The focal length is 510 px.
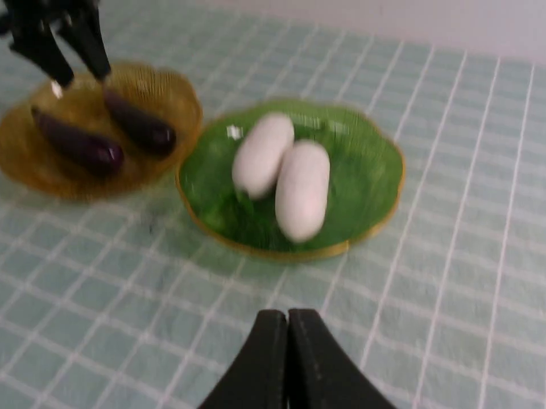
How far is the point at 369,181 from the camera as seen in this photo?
59.3cm

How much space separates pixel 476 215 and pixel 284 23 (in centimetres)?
49.7

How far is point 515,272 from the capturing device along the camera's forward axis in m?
0.501

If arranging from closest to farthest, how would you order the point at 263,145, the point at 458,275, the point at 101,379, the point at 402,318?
the point at 101,379
the point at 402,318
the point at 458,275
the point at 263,145

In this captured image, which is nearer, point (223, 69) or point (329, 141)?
point (329, 141)

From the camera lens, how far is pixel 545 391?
1.365ft

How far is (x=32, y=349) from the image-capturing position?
466 mm

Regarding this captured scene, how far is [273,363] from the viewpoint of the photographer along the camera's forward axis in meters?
0.089

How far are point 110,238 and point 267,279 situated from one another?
18.1 centimetres

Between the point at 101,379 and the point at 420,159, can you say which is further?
the point at 420,159

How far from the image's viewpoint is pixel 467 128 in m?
0.665

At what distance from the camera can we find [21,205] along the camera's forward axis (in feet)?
1.968

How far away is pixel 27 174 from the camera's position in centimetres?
61.6

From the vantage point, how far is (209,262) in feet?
1.725

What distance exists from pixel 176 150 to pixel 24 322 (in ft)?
0.838

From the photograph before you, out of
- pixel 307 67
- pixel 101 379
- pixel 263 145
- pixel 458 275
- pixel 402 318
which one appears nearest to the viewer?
pixel 101 379

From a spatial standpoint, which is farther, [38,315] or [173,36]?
[173,36]

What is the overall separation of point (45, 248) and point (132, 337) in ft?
0.525

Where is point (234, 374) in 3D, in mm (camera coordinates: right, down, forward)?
(-6, 28, 86)

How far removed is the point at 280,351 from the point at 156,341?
39.8 centimetres

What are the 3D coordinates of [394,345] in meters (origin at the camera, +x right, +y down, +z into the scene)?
(0.107, 0.124, 0.451)

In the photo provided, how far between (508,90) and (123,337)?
0.593m

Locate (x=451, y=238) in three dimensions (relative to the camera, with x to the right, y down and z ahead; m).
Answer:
(0.185, 0.036, 0.536)
